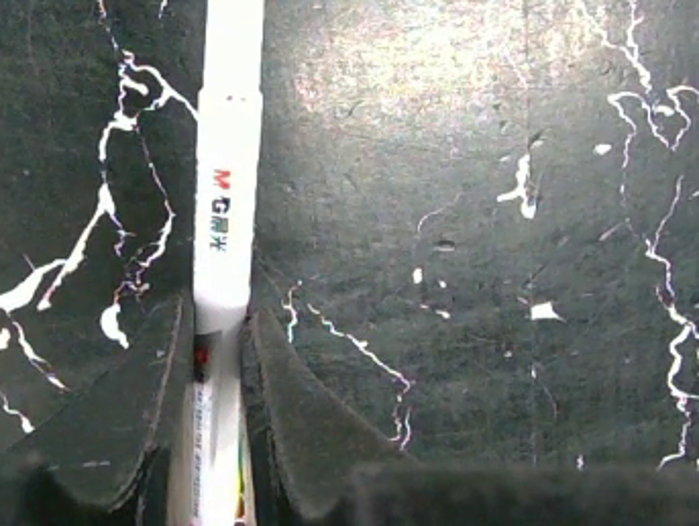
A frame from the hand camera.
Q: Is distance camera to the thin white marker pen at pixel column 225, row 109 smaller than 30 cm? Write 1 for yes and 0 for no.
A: 1
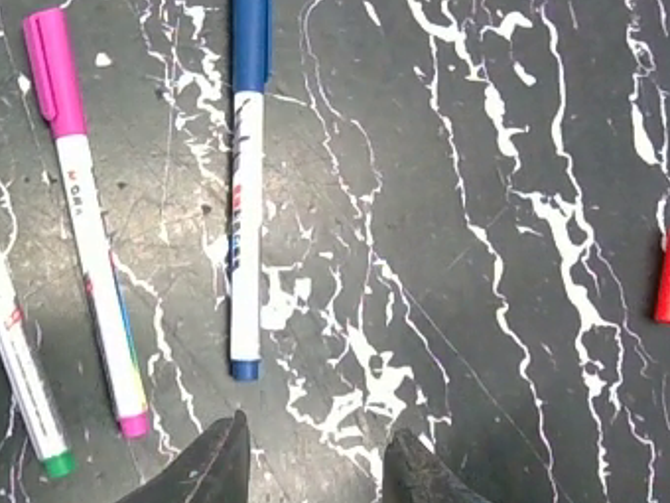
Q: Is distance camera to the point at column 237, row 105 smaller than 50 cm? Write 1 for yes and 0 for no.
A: 1
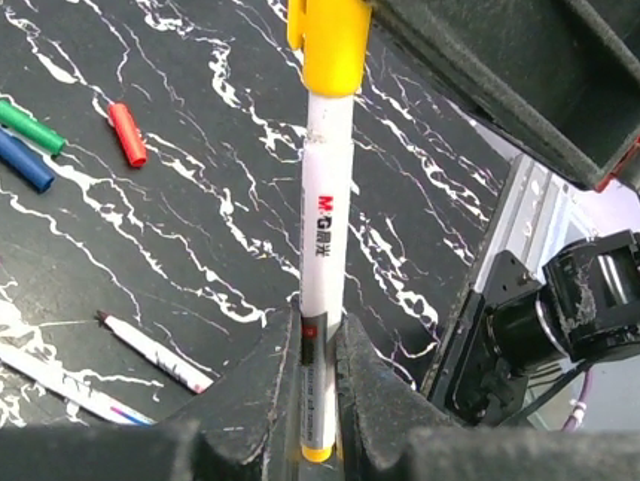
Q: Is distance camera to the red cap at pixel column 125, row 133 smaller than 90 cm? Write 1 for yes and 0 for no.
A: 1
